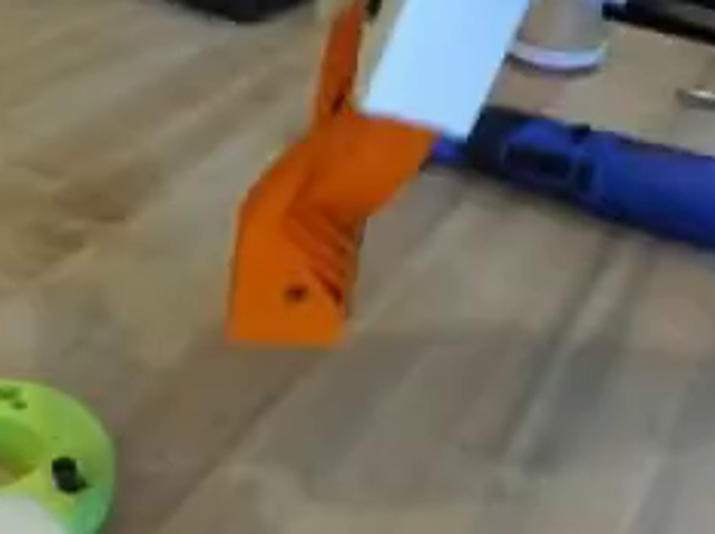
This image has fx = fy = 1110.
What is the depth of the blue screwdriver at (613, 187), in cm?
58.6
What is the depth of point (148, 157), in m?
0.63
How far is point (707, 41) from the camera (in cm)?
165.6
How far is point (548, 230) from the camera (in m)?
0.60
